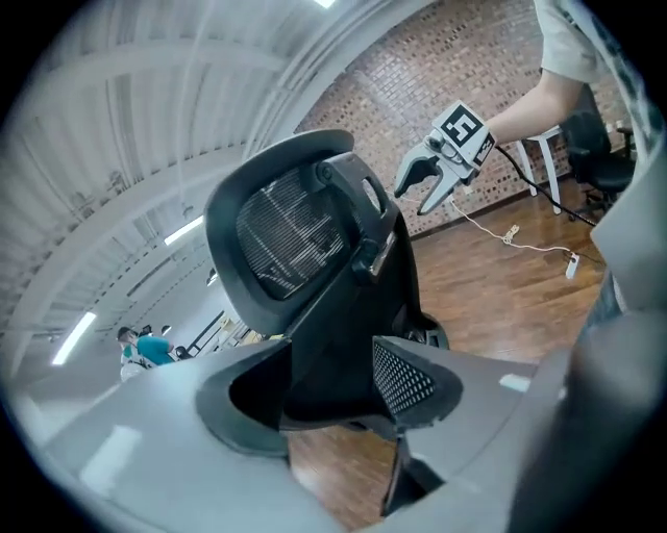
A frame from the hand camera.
From the camera, how far is the surface at (232, 160)?
a: 1.3 meters
b: 2.0 meters
Answer: b
Let me know the depth of the surface at (245, 135).
a: 2.0 meters
b: 0.9 meters
Answer: a
Between the surface at (267, 144) and the surface at (410, 179), what's closest to the camera?
a: the surface at (410, 179)
b: the surface at (267, 144)
Answer: a
which is deeper the surface at (459, 138) or the surface at (195, 222)
a: the surface at (195, 222)
b: the surface at (459, 138)
Answer: a
Where along the depth axis is the surface at (412, 193), counting from the camera?
a: 2.9 meters
b: 1.8 meters
Answer: b
Measure the straight-line distance from the surface at (245, 135) to the surface at (459, 138).
a: 3.1 meters
b: 1.3 meters
c: 2.0 meters
d: 0.8 meters
Answer: a
